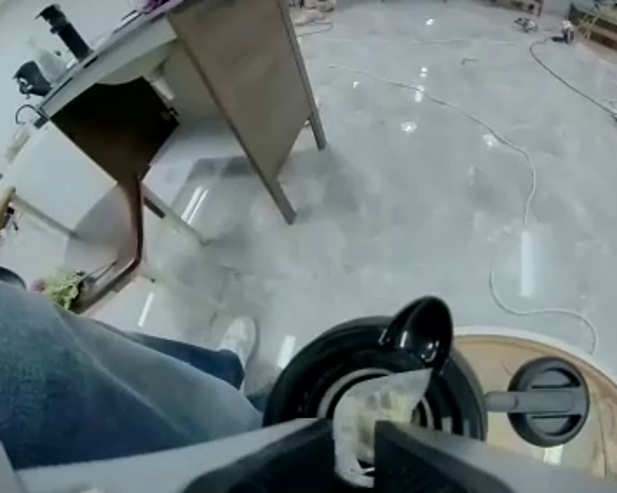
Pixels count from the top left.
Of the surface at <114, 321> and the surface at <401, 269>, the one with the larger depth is the surface at <114, 321>.
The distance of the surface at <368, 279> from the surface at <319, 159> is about 62.6 cm.
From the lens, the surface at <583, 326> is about 51.6 cm away.
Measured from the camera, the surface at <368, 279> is 82.9 cm away.
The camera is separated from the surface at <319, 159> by 117.8 cm.
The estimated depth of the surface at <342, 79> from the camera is 150.6 cm.
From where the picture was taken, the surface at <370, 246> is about 88.6 cm away.
